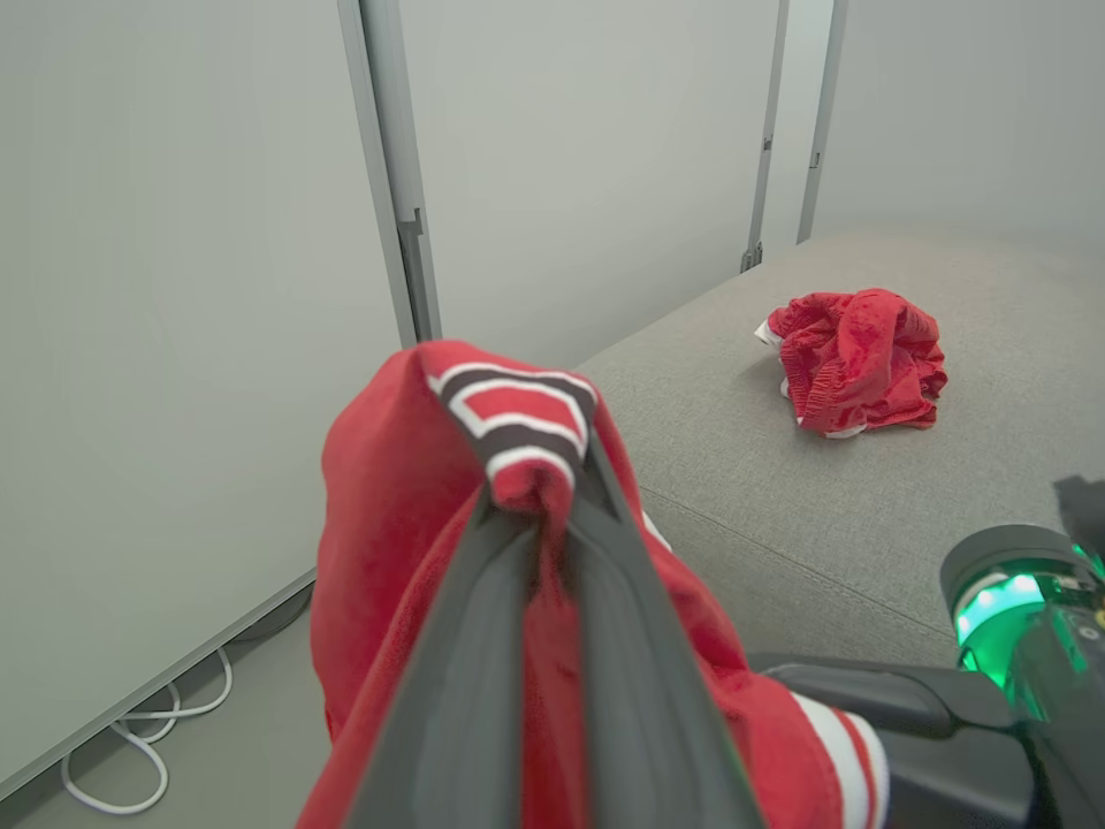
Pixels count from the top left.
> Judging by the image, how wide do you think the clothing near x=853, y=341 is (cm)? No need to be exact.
Roughly 11 cm.
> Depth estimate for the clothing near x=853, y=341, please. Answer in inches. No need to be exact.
Roughly 17 in.
